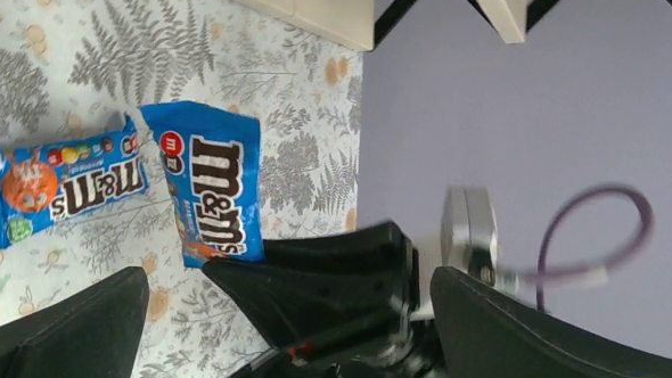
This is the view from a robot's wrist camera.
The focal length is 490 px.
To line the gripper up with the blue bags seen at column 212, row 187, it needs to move 4 cm to the left.
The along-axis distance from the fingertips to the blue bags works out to 9 cm.
